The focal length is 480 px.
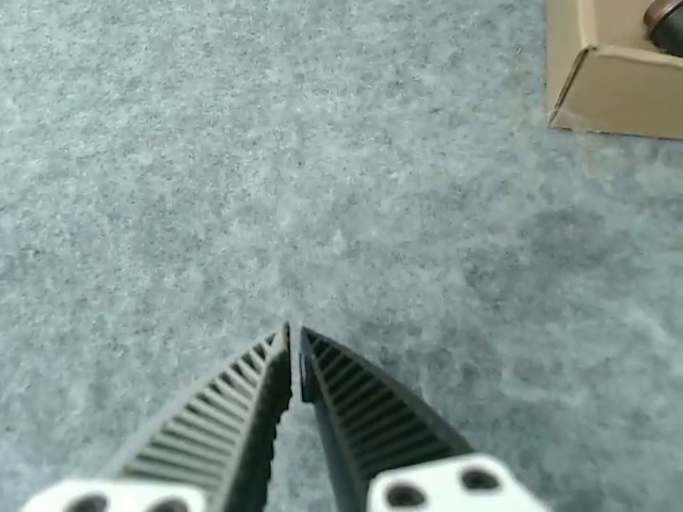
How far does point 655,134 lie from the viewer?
0.611 ft

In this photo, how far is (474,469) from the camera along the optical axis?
75 mm

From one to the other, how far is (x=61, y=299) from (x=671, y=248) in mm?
218

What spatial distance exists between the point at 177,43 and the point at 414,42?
11.0cm

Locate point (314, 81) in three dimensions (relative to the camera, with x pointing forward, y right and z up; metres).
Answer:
(0.210, -0.012, 0.077)

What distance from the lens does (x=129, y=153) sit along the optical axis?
20.3 cm

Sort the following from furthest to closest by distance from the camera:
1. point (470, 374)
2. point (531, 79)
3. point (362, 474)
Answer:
point (531, 79)
point (470, 374)
point (362, 474)

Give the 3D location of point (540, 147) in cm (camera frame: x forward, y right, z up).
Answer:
(18.7, 7.7, 4.3)

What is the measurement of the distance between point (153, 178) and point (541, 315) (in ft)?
0.513

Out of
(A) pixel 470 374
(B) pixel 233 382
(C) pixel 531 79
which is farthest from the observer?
(C) pixel 531 79

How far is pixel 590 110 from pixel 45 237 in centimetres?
21.6

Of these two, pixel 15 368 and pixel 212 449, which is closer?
pixel 212 449

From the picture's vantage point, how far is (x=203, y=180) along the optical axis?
194 mm

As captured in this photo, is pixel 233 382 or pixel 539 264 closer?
pixel 233 382

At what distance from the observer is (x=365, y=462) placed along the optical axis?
0.273 feet

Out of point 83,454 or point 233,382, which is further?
point 83,454

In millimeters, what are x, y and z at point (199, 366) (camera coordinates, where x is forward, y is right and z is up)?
(164, -48, -37)

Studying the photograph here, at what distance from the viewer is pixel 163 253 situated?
0.599ft

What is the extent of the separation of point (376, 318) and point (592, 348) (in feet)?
0.230

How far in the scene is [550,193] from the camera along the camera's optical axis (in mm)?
179

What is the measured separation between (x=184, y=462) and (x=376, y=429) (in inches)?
1.36

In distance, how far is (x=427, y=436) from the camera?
0.087 metres

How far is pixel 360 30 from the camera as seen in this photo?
8.67 inches
